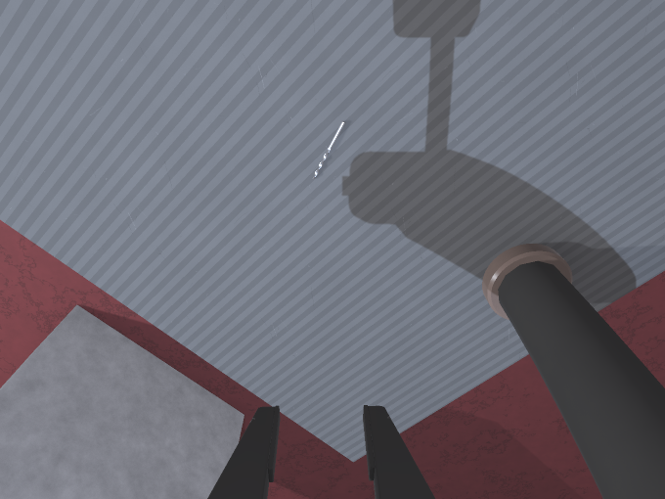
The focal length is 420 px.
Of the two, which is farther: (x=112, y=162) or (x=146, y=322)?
(x=146, y=322)

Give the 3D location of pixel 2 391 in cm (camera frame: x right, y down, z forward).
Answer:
(-87.2, 37.6, 111.3)

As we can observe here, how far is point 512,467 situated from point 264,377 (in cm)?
182.6

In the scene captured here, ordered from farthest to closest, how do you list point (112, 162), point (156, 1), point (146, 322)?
point (146, 322) > point (112, 162) > point (156, 1)

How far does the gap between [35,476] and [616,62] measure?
1.41m

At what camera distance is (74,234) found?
0.43 meters

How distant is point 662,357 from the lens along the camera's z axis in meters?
1.60

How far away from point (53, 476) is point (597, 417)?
4.226ft

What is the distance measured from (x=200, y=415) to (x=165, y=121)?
1413 millimetres

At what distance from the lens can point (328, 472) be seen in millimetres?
1899

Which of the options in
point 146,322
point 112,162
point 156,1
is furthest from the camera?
point 146,322

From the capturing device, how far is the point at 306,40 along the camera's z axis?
0.35m

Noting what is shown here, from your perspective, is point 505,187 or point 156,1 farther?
point 505,187

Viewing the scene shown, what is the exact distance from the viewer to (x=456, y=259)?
45.5 centimetres

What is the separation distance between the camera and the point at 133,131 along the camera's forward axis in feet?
1.27

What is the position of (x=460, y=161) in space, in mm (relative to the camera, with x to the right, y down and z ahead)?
(123, -84, 404)

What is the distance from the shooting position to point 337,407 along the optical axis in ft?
1.83

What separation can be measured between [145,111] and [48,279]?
1.31 meters

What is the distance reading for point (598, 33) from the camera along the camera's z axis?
13.89 inches

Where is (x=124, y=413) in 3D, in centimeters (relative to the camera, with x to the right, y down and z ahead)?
(-65.6, 51.7, 133.2)

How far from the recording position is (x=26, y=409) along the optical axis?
1130 millimetres

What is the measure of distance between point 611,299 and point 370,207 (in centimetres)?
30.4
